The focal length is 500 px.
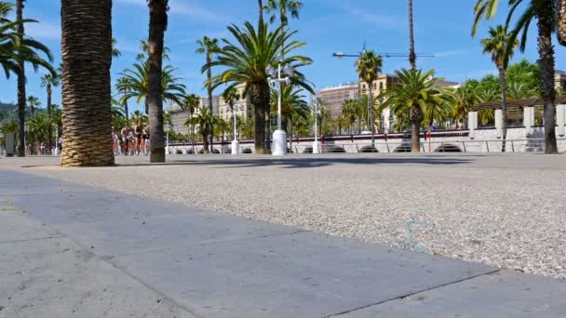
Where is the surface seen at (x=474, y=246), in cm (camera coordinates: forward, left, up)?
(336, -128, -59)

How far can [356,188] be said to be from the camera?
7562 millimetres

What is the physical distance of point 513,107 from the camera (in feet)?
161

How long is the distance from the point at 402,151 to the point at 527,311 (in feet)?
149

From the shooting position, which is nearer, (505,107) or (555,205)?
(555,205)

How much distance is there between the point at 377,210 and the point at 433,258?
2.24m

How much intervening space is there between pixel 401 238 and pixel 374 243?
28cm

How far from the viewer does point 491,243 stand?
137 inches

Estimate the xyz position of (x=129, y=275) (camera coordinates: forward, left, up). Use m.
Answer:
(2.54, 0.78, -0.59)

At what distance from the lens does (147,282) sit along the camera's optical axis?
2.41 metres

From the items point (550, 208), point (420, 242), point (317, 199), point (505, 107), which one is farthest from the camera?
point (505, 107)

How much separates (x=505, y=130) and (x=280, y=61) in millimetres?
21596

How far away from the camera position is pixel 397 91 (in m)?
38.5

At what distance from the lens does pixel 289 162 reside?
53.2ft

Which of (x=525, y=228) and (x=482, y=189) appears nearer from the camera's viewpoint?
(x=525, y=228)

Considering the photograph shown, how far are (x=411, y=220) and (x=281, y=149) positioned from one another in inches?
831

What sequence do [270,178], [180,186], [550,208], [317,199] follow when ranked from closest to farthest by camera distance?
[550,208], [317,199], [180,186], [270,178]

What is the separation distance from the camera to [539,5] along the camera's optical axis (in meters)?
21.6

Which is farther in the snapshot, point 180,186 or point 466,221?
point 180,186

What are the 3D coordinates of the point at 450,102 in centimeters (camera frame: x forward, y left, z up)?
(4156, -1388, 468)

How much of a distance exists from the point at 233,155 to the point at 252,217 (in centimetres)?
2192

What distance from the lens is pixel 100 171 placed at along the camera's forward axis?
11703mm

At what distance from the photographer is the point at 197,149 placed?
76.9 metres
